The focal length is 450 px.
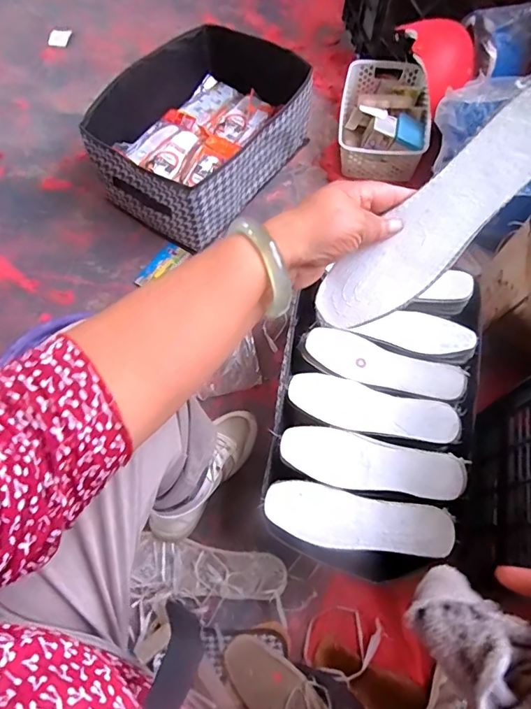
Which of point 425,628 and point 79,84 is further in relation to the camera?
point 79,84

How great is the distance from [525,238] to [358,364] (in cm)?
36.6

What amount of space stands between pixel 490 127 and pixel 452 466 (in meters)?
0.410

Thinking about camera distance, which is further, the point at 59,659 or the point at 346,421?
the point at 346,421

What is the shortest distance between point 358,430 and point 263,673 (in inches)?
14.82

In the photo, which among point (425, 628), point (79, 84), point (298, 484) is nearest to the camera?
point (425, 628)

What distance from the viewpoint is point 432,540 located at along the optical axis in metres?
0.568

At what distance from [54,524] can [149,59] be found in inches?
39.92

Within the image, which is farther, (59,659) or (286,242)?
(286,242)

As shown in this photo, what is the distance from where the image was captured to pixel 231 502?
2.607 ft

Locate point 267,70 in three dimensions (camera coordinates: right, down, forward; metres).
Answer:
(0.004, -0.666, 1.067)

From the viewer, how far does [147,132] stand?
3.409ft

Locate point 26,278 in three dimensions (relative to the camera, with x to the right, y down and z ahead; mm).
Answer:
(-519, -164, 986)

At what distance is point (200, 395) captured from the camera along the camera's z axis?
84.0 cm

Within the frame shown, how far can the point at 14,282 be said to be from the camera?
971 millimetres

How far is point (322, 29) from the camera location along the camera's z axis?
1.316m

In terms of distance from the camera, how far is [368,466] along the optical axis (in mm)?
600

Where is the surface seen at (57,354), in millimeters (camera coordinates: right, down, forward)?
(-126, 0, 275)

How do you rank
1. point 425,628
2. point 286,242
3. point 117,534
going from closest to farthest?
point 425,628 → point 286,242 → point 117,534

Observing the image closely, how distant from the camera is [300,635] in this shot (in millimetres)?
687

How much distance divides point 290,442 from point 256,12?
1.327 m

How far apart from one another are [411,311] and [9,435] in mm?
613

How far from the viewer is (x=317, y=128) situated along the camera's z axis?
1.135 meters
